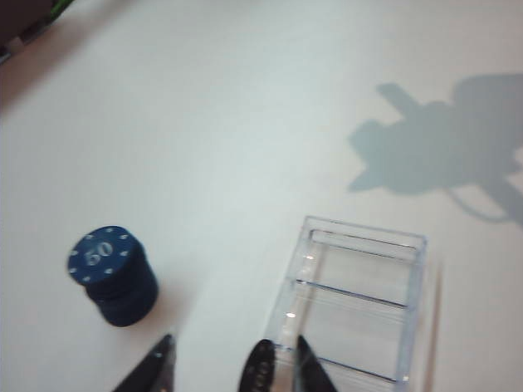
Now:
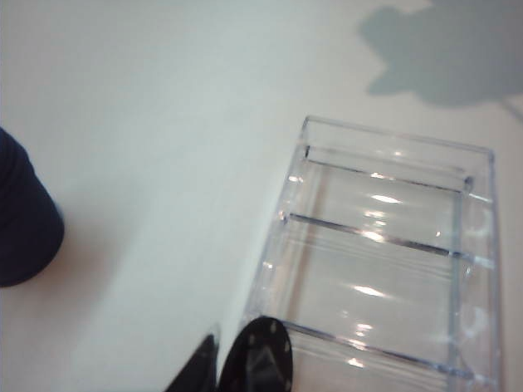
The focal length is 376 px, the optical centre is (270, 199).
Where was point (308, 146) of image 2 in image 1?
[312, 231]
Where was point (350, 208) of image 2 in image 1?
[338, 274]
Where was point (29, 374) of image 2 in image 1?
hidden
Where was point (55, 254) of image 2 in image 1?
[153, 305]
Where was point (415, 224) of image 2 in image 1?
[382, 285]
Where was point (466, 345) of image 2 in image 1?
[409, 366]
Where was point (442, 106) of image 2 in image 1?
[407, 200]
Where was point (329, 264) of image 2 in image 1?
[323, 312]
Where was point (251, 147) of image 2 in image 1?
[274, 233]
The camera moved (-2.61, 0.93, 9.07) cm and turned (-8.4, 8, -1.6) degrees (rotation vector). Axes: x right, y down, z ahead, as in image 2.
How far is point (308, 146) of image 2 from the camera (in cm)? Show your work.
In image 1: (312, 231)
Lens distortion: small
Without the rotation = (312, 231) rotated by (8.4, -8, 1.6) degrees = (259, 176)
Disparity in x = 259 − 308 = -49 px
Pixels from centre = 259 − 270 = -11 px
Depth = (focal length × move right − pixels from centre × move ahead) ÷ disparity = (376 × (-2.61) − (-11) × 9.07) ÷ (-49) = (-981.36 − (-99.77)) ÷ (-49) = -881.59 ÷ (-49) = 18.0 cm
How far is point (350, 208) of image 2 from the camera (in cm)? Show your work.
In image 1: (338, 274)
Lens distortion: small
Without the rotation = (338, 274) rotated by (8.4, -8, 1.6) degrees = (283, 218)
Disparity in x = 283 − 350 = -67 px
Pixels from centre = 283 − 270 = 13 px
Depth = (focal length × move right − pixels from centre × move ahead) ÷ disparity = (376 × (-2.61) − 13 × 9.07) ÷ (-67) = (-981.36 − 117.91) ÷ (-67) = -1099.27 ÷ (-67) = 16.4 cm
